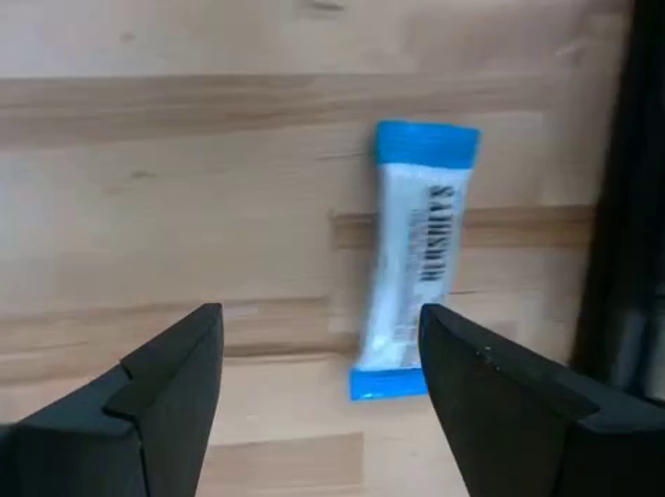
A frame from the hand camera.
The off-center distance of the black frame rail from the gripper centerline is 10.2cm to the right.
The lateral correction needed for the blue-and-white wrapped candy bar is to the right.
The range from the camera to the black frame rail is 14.2cm.
Looking down the gripper's axis, the fingertips are behind the blue-and-white wrapped candy bar by 4.2cm.
